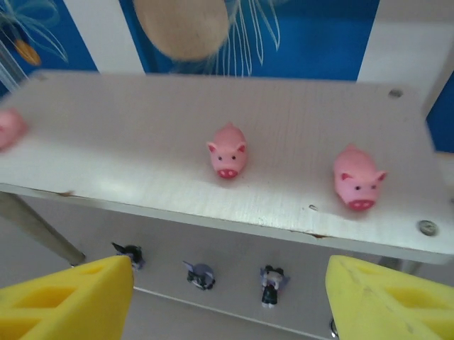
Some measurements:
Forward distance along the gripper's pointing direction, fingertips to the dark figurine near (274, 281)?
about 23.2 cm
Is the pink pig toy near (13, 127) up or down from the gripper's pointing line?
down
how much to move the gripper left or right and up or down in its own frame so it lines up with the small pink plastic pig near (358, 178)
right by 9.2 cm, down by 2.2 cm
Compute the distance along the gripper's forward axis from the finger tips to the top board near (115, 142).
about 20.1 cm
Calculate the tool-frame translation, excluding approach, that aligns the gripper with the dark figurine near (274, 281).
right by 7.1 cm, down by 26.8 cm
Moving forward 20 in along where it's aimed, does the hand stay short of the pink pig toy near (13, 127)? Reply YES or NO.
NO
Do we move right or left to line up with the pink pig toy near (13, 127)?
left
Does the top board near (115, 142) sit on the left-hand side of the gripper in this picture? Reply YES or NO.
YES
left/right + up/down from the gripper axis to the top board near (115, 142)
left by 11.7 cm, down by 3.2 cm
